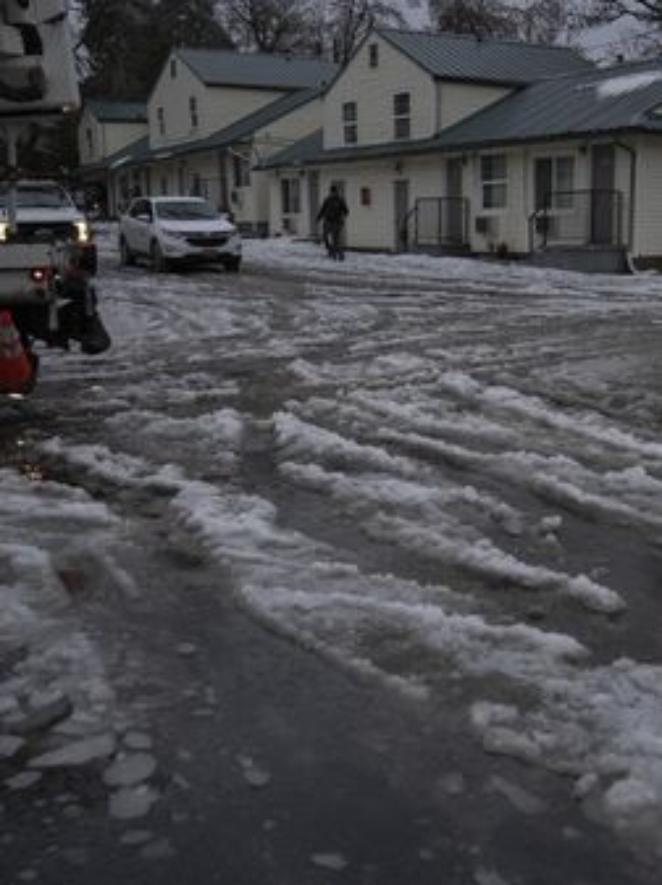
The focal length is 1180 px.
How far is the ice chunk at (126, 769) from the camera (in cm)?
348.0
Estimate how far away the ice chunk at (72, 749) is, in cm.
358.1
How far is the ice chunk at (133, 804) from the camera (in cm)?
330.5
